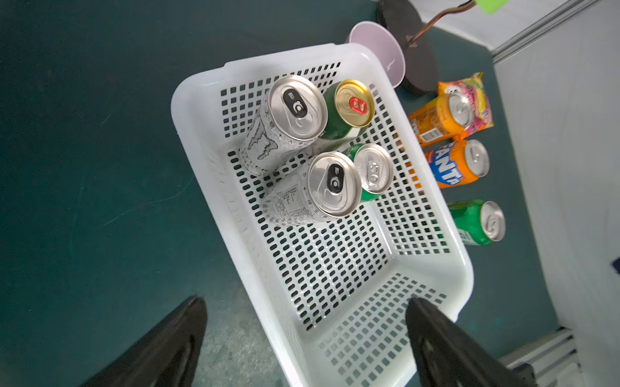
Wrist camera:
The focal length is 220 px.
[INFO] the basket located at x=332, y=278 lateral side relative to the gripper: Right.
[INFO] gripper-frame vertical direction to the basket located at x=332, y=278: Down.
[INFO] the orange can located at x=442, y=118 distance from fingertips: 13.2 inches.
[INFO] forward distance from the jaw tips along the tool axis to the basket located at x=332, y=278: 6.5 inches.
